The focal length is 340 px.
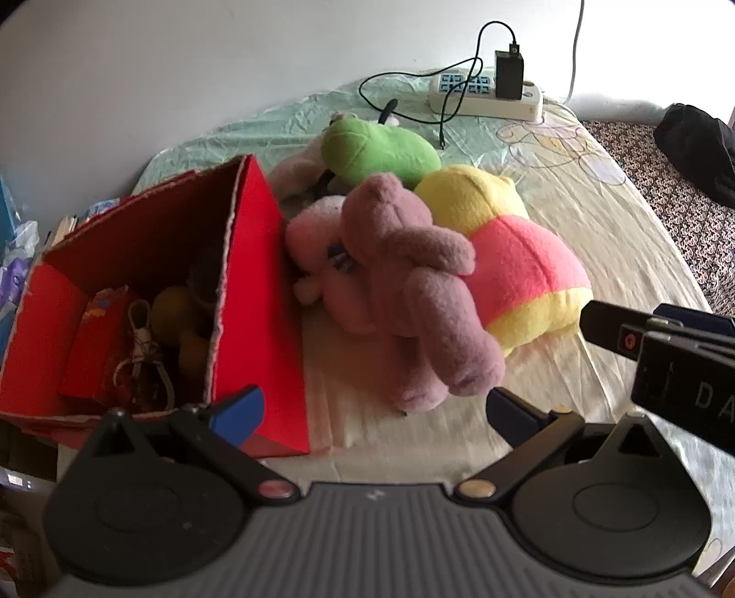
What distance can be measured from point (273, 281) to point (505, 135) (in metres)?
0.378

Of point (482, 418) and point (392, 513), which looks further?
point (482, 418)

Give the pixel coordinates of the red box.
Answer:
(267, 295)

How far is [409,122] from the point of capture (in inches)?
17.81

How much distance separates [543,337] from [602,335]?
110 millimetres

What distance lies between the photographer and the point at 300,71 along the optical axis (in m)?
0.533

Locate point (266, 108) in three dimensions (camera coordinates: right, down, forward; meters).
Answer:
(-0.212, -0.370, 0.539)

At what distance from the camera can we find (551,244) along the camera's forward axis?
23.0 cm

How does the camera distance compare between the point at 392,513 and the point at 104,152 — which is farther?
the point at 104,152

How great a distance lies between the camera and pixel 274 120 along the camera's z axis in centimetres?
50.6

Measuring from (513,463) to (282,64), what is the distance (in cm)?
70.3

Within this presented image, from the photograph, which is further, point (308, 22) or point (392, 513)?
point (308, 22)

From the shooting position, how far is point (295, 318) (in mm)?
289

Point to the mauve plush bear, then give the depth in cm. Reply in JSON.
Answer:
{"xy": [409, 295], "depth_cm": 19.9}

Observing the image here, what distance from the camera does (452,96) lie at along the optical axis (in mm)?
472

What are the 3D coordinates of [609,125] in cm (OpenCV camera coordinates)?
(57.2, -44.8, 61.8)

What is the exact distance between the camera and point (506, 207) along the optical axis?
26.1cm

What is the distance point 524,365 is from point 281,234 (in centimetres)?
23.4

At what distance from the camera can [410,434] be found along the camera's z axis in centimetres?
24.6
